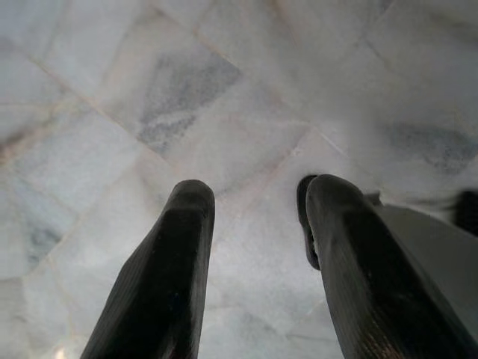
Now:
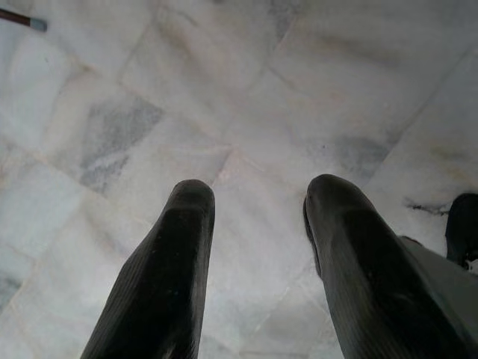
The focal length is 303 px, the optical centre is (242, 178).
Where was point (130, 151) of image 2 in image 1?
[198, 112]
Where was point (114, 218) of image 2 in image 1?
[171, 182]
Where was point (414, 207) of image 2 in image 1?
out of view
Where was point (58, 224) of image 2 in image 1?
[108, 180]
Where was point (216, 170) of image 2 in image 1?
[290, 146]
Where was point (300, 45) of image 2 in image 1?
[404, 20]
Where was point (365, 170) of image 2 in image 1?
[451, 166]
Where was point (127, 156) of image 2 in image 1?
[193, 117]
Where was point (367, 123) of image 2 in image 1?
[462, 117]
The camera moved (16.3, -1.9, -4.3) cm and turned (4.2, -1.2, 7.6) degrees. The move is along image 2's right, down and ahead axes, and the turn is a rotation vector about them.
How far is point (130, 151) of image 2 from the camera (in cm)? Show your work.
In image 1: (198, 112)
Lens distortion: small
Corrected for the turn = (198, 112) rotated by (-4.2, 1.2, -7.6) degrees = (198, 141)
Disparity in x = 198 - 130 = 68 px
Pixels from centre = 198 - 242 = -44 px
Depth = (focal length * move right - pixels from centre * move ahead) / disparity = (303 * 16.3 - (-44) * (-4.3)) / 68 = (4938.9 - 189.2) / 68 = 4749.7 / 68 = 69.8 cm
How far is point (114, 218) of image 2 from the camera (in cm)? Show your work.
In image 1: (171, 182)
Lens distortion: small
Corrected for the turn = (171, 182) rotated by (-4.2, 1.2, -7.6) degrees = (180, 213)
Disparity in x = 180 - 114 = 66 px
Pixels from centre = 180 - 242 = -62 px
Depth = (focal length * move right - pixels from centre * move ahead) / disparity = (303 * 16.3 - (-62) * (-4.3)) / 66 = (4938.9 - 266.6) / 66 = 4672.3 / 66 = 70.8 cm
